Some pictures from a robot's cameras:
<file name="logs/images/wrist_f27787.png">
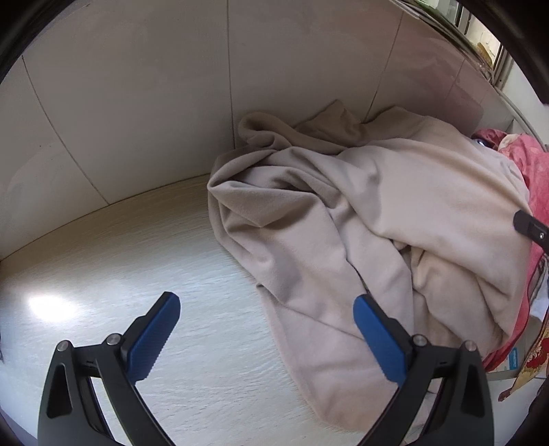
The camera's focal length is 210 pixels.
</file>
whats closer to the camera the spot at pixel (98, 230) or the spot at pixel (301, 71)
spot at pixel (301, 71)
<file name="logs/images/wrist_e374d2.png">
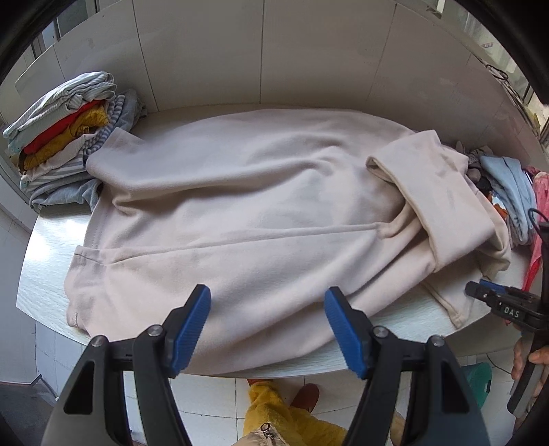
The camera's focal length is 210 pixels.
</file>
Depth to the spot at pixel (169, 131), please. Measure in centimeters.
28.7
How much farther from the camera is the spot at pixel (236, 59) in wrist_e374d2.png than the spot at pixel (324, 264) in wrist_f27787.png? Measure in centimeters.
7.3
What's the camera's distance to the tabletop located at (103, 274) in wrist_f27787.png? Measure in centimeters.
18.9
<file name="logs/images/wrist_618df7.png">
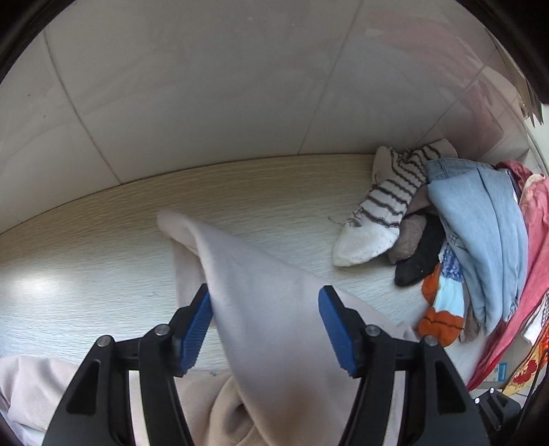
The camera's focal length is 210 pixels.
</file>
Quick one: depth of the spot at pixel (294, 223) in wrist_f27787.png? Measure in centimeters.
19.4
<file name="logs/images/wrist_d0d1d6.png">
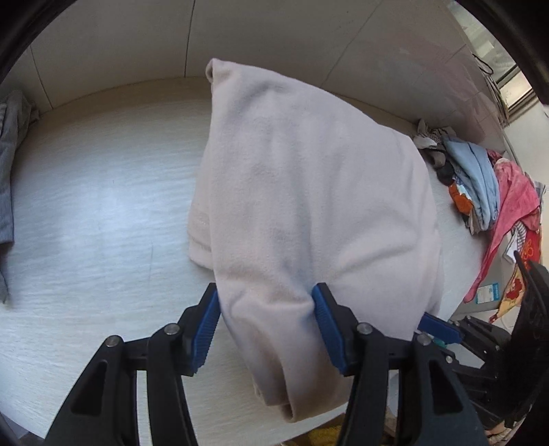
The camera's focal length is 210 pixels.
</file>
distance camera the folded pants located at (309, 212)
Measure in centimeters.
12.4
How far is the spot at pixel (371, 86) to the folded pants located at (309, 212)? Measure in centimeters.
31.5
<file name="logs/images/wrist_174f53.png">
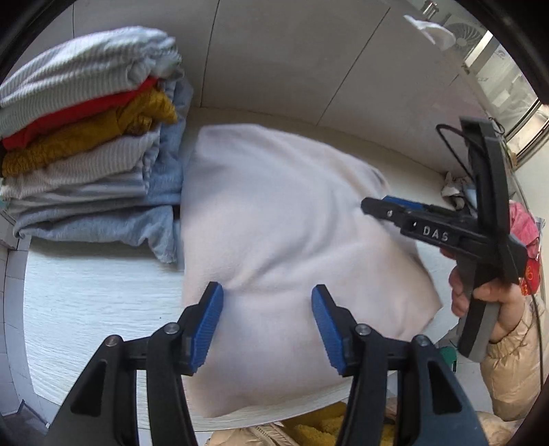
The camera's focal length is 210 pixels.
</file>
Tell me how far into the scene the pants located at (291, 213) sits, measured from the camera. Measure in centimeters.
17.6
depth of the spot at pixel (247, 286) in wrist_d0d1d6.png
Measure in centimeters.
10.5
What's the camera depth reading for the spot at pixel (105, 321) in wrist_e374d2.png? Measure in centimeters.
13.4
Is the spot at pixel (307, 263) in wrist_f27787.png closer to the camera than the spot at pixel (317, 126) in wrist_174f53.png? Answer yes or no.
Yes
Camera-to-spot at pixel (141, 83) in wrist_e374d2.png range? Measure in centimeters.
26.4
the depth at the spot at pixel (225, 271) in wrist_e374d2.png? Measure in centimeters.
14.8
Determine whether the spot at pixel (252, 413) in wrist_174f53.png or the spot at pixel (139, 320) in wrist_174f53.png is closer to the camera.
spot at pixel (252, 413) in wrist_174f53.png
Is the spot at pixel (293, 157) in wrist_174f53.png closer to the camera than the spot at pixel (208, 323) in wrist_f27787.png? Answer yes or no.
No
